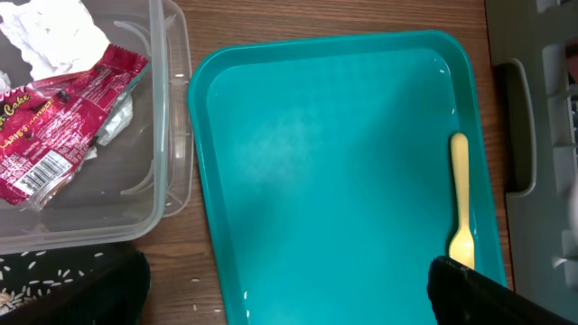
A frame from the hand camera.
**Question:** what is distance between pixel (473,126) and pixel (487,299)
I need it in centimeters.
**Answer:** 31.0

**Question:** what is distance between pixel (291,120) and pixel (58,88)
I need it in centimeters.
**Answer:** 18.1

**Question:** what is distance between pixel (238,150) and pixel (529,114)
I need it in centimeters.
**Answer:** 31.3

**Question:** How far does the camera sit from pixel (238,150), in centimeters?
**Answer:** 27.2

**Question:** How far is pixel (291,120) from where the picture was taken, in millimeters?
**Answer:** 285

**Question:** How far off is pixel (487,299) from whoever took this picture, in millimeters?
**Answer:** 68

